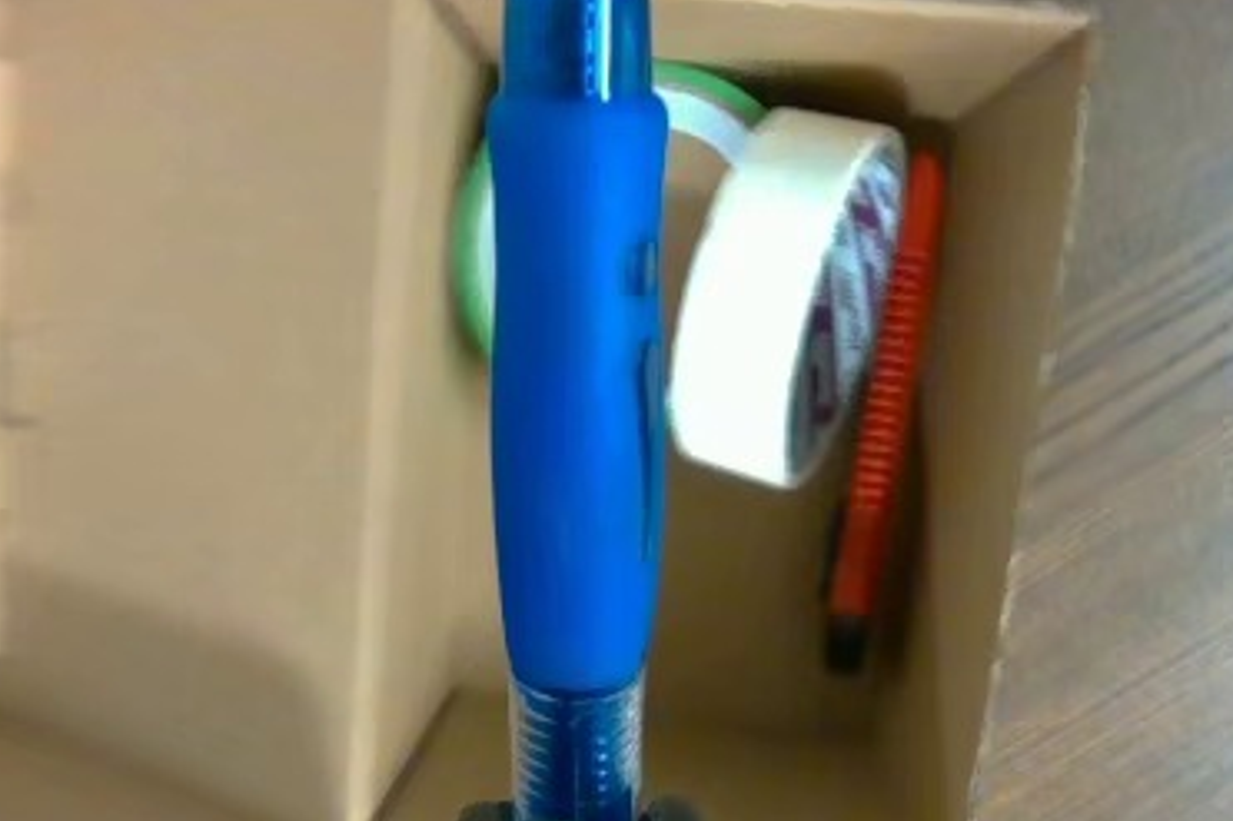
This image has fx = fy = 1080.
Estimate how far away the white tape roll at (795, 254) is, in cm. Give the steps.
True span ≈ 8.3 cm
Opposite edges: (744, 476), (825, 116)
Span in pixels = sqrt((825 - 744)^2 + (476 - 116)^2) = 369 px
Distance from the camera = focal length * true span / span in pixels = 1080 * 8.3 / 369 = 24.3 cm
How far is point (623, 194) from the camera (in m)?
0.07
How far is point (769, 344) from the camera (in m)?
0.23
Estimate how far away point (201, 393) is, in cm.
24.7
